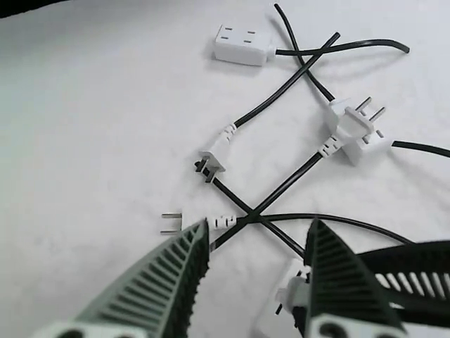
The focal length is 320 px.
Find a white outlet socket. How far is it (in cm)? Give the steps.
Location: (242, 44)
Edge pixels: (214, 41), (275, 52)
Size in the image = sqrt((275 - 214)^2 + (52 - 41)^2) = 62 px
Actual size ≈ 5.8 cm
Distance = focal length * actual size / size in the image = 320 * 5.8 / 62 = 29.9 cm
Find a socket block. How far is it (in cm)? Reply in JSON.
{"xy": [372, 147], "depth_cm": 23.1}
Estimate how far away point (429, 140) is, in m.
0.251
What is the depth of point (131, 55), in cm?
32.5
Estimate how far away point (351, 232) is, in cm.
22.3
